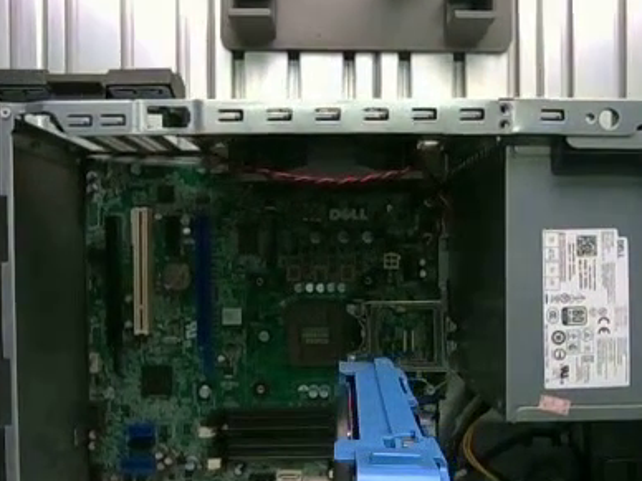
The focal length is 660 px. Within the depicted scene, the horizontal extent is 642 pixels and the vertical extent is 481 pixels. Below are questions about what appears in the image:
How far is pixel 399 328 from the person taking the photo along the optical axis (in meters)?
0.453

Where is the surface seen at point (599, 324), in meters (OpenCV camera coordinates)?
(0.136, 0.041, 0.313)

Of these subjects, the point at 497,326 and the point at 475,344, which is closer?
the point at 497,326

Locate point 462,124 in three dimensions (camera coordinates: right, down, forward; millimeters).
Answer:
(65, -53, 299)

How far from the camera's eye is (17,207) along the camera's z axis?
317mm

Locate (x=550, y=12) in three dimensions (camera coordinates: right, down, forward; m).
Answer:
(0.168, -0.167, 0.476)

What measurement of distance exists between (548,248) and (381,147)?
0.311 feet

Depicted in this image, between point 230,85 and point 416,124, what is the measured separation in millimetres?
216

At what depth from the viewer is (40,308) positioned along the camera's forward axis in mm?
362

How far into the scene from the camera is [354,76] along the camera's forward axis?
477 mm

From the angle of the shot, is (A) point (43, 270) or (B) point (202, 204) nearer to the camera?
(A) point (43, 270)

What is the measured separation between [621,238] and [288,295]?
224mm

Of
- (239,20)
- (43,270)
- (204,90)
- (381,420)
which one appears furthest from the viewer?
(204,90)

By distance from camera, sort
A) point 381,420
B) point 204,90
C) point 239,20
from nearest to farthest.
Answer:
point 381,420, point 239,20, point 204,90

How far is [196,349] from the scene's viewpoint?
0.456 m

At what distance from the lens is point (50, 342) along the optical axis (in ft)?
1.256

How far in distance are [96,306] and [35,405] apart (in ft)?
0.357

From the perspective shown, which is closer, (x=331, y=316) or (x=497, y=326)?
(x=497, y=326)

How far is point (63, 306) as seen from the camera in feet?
1.338

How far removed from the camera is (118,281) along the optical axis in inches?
17.82

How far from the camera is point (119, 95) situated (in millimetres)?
323

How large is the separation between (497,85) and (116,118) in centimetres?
28.7

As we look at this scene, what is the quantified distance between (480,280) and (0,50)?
14.75 inches
